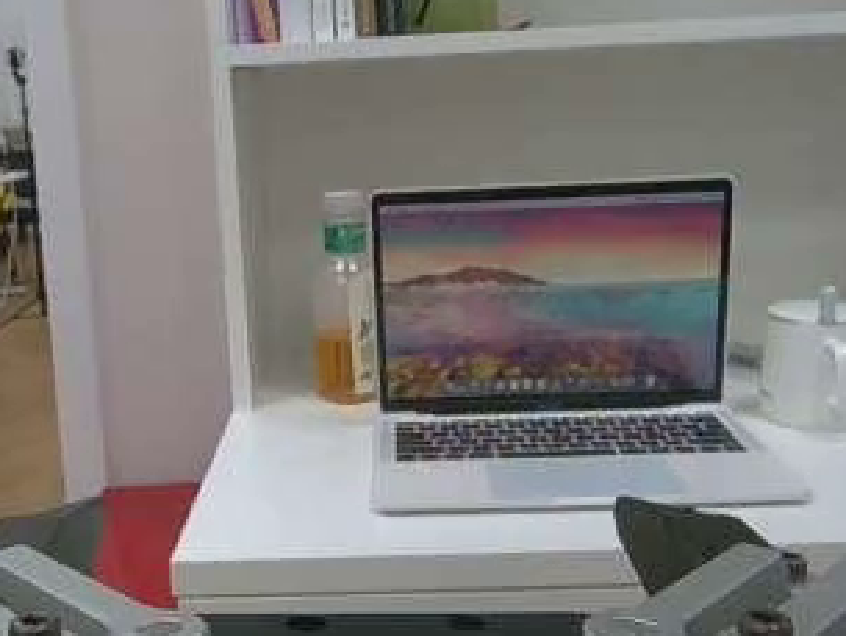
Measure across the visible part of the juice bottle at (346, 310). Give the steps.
Actual size ≈ 20.2 cm
Opposite edges: (346, 193), (346, 404)
Size in pixels = 404 - 193 = 211 px
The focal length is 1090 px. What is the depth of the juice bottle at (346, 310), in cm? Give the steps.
Depth = focal length · actual size / size in pixels = 1090 · 20.2 / 211 = 104.4 cm
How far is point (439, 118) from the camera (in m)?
1.227
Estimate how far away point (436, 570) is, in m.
0.712
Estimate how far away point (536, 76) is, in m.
1.210
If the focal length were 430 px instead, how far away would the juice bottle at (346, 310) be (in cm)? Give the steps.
Depth = focal length · actual size / size in pixels = 430 · 20.2 / 211 = 41.2 cm
